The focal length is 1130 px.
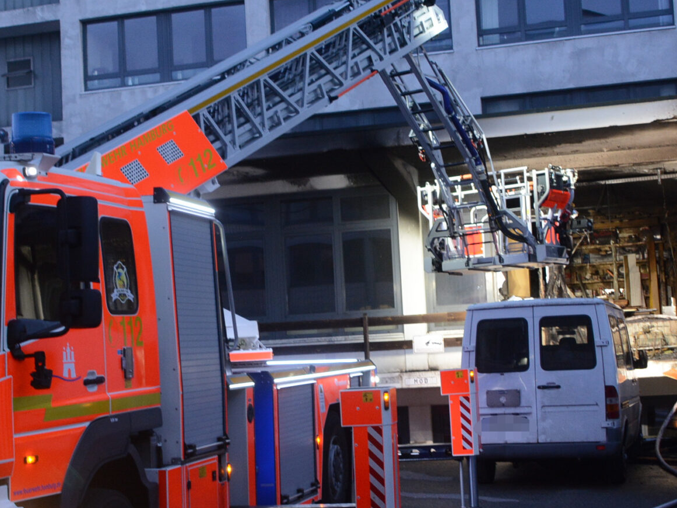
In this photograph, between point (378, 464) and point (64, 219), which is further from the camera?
point (378, 464)

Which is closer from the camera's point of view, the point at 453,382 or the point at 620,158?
the point at 453,382

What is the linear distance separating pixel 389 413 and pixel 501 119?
13411 millimetres

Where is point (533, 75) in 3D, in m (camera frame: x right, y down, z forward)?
(4.34, -3.98, 25.51)

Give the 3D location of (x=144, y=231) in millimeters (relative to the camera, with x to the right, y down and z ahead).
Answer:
(-1207, -142, 6970)

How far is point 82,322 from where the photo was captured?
5.56m

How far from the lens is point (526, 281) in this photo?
84.8 feet

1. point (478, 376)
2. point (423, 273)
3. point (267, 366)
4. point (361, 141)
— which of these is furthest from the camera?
point (423, 273)

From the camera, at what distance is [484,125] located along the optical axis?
20.5 meters

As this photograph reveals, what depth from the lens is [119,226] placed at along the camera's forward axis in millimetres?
6656

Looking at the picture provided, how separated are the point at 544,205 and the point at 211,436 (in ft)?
38.8

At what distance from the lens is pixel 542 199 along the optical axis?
18245 millimetres

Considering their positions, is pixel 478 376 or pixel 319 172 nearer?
pixel 478 376

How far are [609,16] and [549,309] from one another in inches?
566

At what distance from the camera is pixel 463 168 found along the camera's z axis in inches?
839

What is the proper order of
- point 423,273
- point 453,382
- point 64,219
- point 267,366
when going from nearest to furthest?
point 64,219, point 267,366, point 453,382, point 423,273

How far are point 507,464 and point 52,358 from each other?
11.7 m

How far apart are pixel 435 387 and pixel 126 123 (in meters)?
9.41

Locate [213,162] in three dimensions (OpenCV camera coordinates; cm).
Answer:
(-116, -84, 1035)

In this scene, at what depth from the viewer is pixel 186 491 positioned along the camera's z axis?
7.00 meters

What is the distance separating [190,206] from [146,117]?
277cm

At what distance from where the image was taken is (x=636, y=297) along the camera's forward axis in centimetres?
4068

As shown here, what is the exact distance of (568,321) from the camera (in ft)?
42.8
